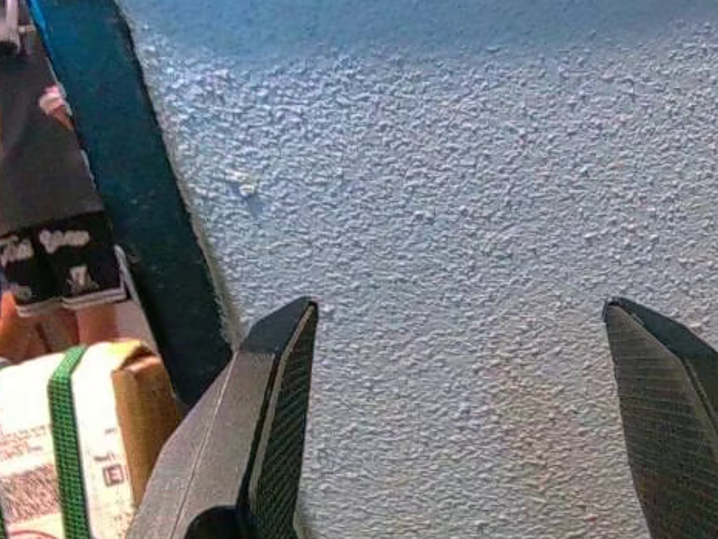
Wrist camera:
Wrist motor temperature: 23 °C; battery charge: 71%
Find the distance between pixel (243, 128) and the camera. Report lengths in centimeters. 19.5 centimetres
From the camera's point of view, which is nearer: pixel (342, 10) or pixel (383, 261)? Pixel (342, 10)
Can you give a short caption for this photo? Open gripper facing a rough, pale blue surface
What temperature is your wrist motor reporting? My wrist motor is reporting 23 °C.
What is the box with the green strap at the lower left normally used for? Packing and shipping goods
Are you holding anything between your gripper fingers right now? No, there is nothing gripped between my fingers.
Say the depth of pixel (359, 267). Report lengths in centimeters. 21.4 centimetres
Taking 8.7 centimetres as the threshold, is the point at pixel (524, 150) beyond it from the camera? True or false? True
